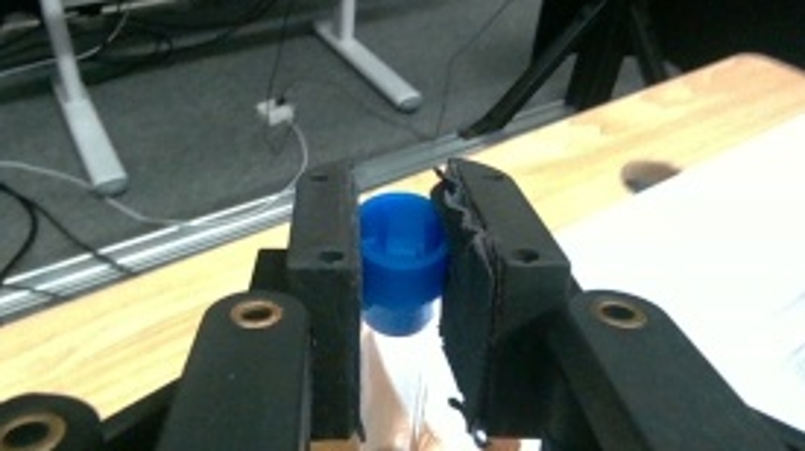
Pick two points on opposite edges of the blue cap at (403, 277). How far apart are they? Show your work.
Real size ≈ 2.1 cm
Edge pixels: (403, 194), (403, 335)
Size in the image = 335 - 194 = 141 px
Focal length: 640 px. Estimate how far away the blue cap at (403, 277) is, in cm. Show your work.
Depth = focal length * real size / size in the image = 640 * 2.1 / 141 = 9.5 cm
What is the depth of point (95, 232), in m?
1.226
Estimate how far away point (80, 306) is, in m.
0.319
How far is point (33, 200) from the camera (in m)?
1.291
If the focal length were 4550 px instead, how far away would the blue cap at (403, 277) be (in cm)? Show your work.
Depth = focal length * real size / size in the image = 4550 * 2.1 / 141 = 67.8 cm
